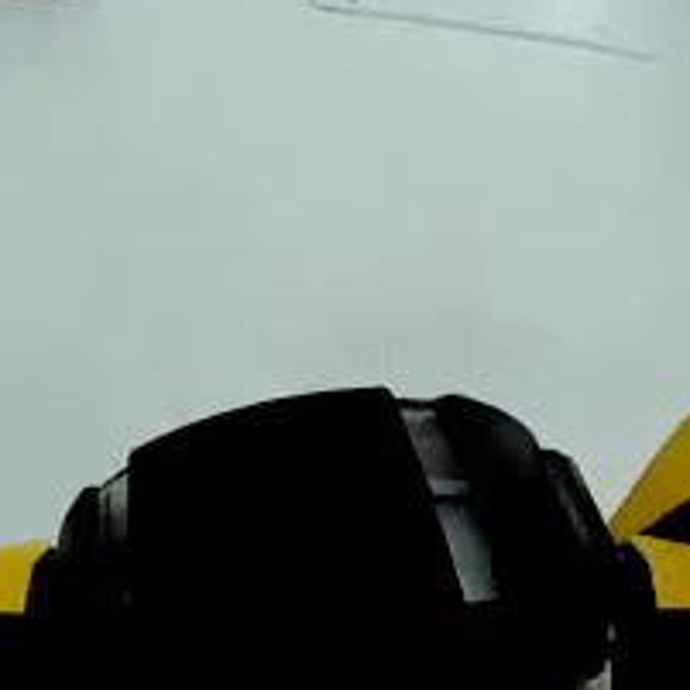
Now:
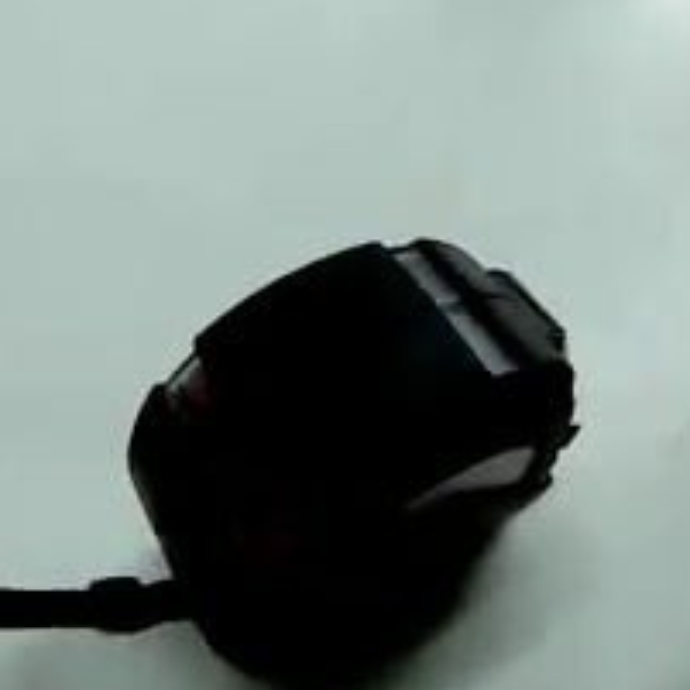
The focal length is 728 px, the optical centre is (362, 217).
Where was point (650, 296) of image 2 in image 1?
out of view
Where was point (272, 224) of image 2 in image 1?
[368, 333]
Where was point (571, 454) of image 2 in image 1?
hidden
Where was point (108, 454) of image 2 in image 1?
hidden
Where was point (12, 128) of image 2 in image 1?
[127, 175]
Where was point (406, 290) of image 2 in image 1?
[402, 459]
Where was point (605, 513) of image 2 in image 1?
out of view
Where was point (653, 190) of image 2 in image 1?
out of view
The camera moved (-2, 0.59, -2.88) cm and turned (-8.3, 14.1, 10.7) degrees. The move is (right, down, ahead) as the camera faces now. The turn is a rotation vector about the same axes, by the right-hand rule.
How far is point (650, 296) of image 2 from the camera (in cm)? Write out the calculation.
Same point in image 1: out of view, so can't triangulate
Depth ~ 27.9 cm
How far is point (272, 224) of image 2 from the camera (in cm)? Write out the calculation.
Same point in image 1: (368, 333)
Lens distortion: small
Corrected for the turn = (368, 333) rotated by (8.3, -14.1, -10.7) degrees = (199, 242)
Shift in x = 199 - 272 = -73 px
Pixels from centre = 199 - 362 = -163 px
Depth = (focal length * move right - pixels from centre * move ahead) / shift = (728 * (-2) - (-163) * (-2.88)) / (-73) = (-1456 - 469.44) / (-73) = -1925.44 / (-73) = 26.4 cm
